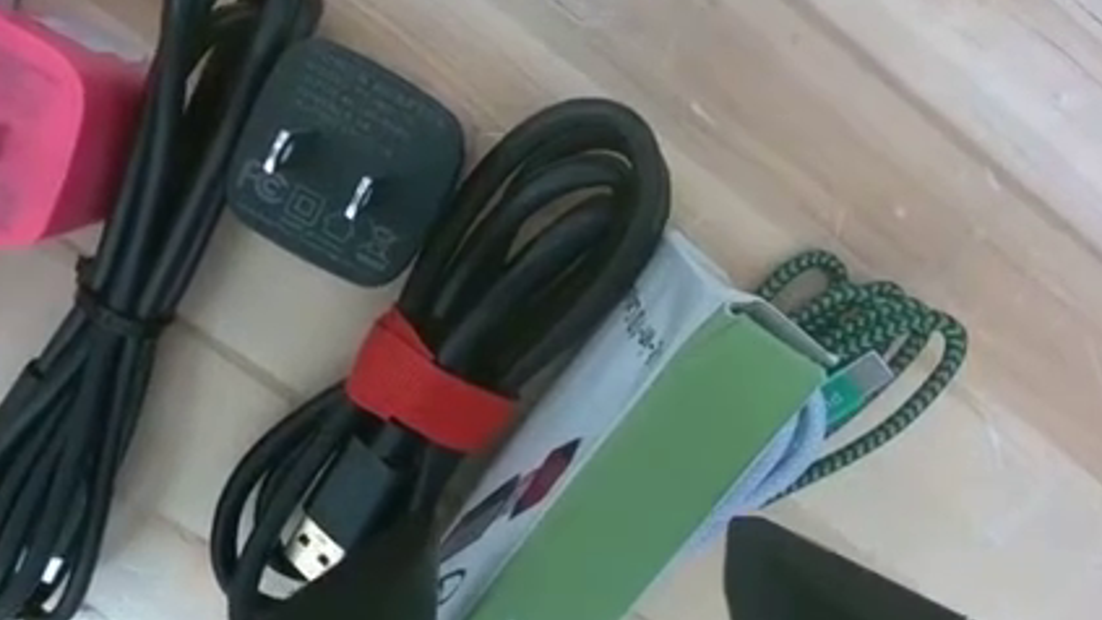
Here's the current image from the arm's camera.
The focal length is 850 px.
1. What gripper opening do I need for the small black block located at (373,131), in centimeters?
Roughly 3.3 cm
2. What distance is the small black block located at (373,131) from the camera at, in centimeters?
Roughly 13.2 cm
